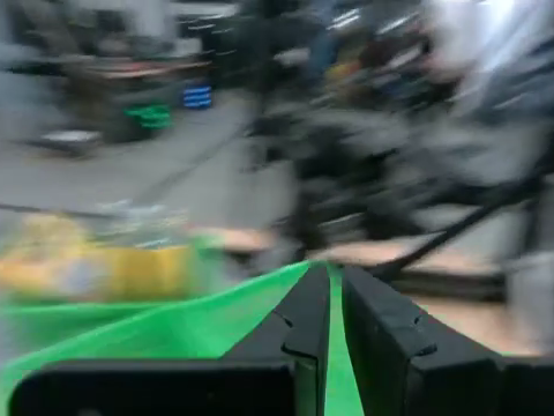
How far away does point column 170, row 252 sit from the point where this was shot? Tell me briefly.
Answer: Somewhere near 0.277m.
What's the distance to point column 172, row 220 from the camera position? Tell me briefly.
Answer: 0.311m or so.
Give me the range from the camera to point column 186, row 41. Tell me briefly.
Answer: Roughly 5.257m from the viewpoint.
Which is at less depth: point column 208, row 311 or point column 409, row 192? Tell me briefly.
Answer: The closer one is point column 208, row 311.
